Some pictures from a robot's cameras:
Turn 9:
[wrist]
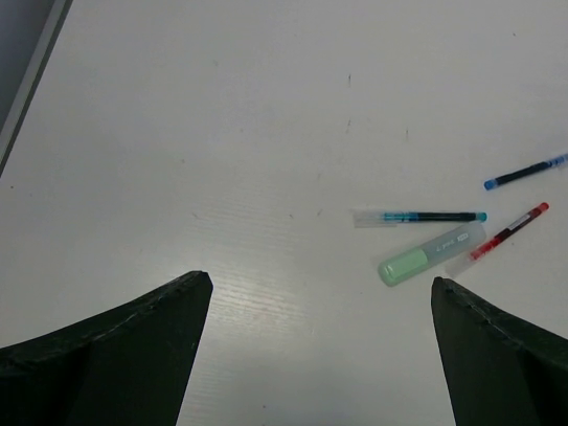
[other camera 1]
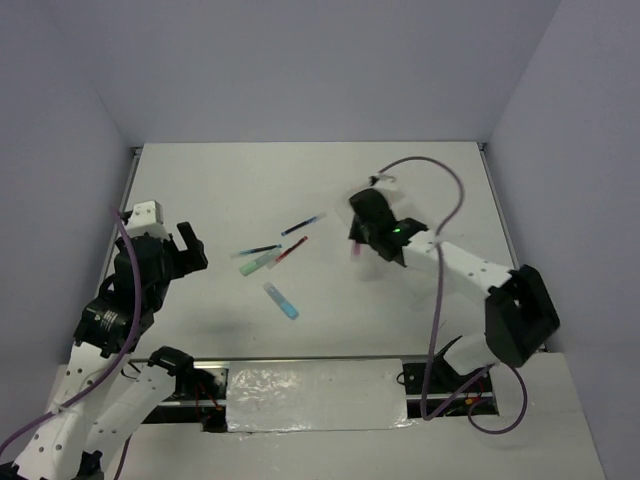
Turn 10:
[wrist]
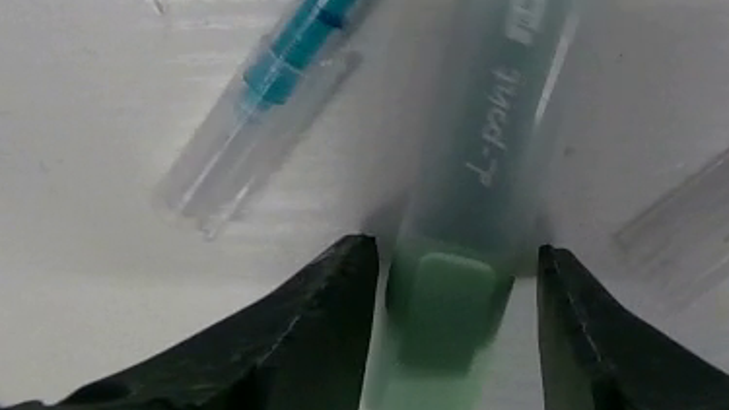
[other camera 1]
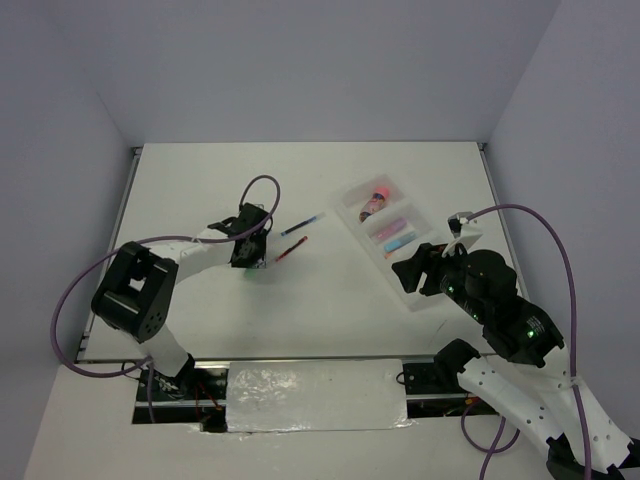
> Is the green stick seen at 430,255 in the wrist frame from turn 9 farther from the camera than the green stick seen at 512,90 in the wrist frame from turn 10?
Yes.
